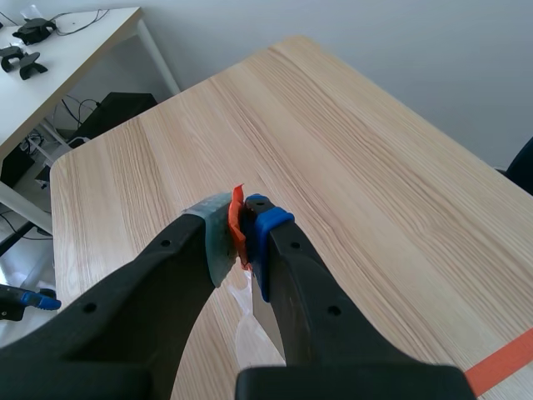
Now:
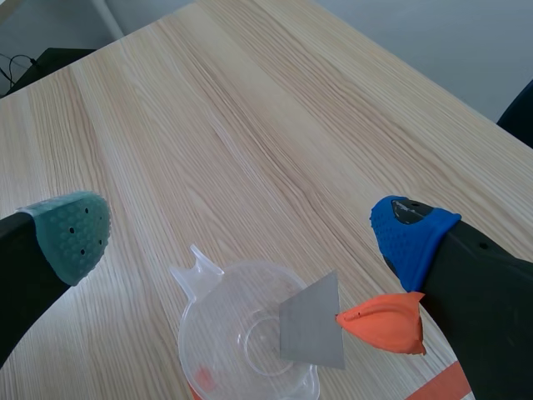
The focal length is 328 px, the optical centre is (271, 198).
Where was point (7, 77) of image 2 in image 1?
[76, 118]
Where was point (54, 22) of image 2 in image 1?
[118, 72]
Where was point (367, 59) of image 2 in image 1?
[389, 114]
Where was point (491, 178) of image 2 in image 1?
[495, 221]
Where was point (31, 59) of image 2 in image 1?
[96, 102]
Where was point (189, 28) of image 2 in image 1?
[237, 85]
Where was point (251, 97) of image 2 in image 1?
[289, 146]
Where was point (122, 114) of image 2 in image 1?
[181, 158]
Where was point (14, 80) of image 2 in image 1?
[82, 121]
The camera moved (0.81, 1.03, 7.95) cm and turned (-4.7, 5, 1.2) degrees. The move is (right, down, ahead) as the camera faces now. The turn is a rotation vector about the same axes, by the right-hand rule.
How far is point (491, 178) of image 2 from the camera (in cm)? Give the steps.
Same point in image 1: (495, 221)
Lens distortion: small
With the camera's turn undone = (495, 221) rotated by (4.7, -5, -1.2) degrees = (455, 189)
Parallax in x = 455 - 491 = -36 px
Pixels from centre = 455 - 271 = 184 px
Depth = (focal length * move right - pixels from centre * move ahead) / parallax = (328 * 0.81 - 184 * 7.95) / (-36) = (265.68 - 1462.8) / (-36) = -1197.12 / (-36) = 33.3 cm
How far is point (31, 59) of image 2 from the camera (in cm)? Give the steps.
Same point in image 1: (96, 102)
Lens distortion: too large to triangulate
Depth by eye: about 102.9 cm
